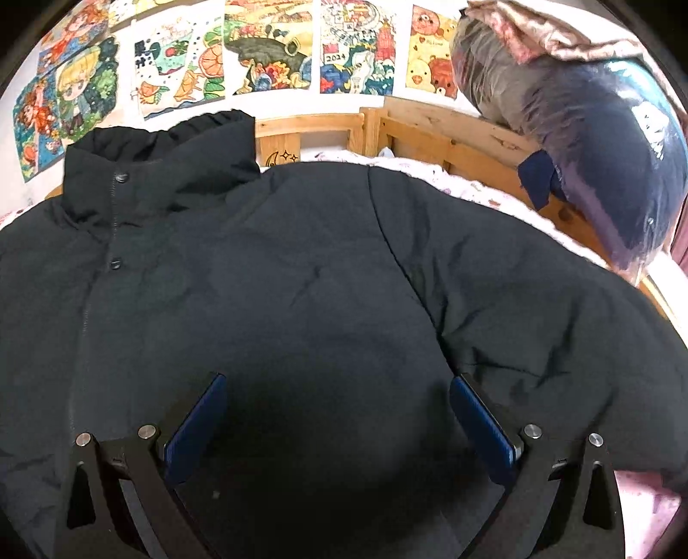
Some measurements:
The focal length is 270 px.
> how far away is point (260, 147) from the camera in this shot
Tell me briefly.
I'd say 637 mm.
> Measure the straight-line distance from point (459, 443) to point (447, 509). Tell me briefly.
Straight line: 29 mm.
> How much distance separates the camera from point (387, 364)? Tell me briefly.
Roughly 110 mm from the viewpoint.
> Which of point (531, 269) and point (447, 509) is at the greater distance from the camera? Tell me briefly.
It's point (531, 269).
> camera to point (510, 401) distance pls
Tell me briefly.
Looks like 89 mm.
> How far do you reckon point (531, 269) is from point (387, 364)? Tell me briefly.
Best guess: 94 mm.
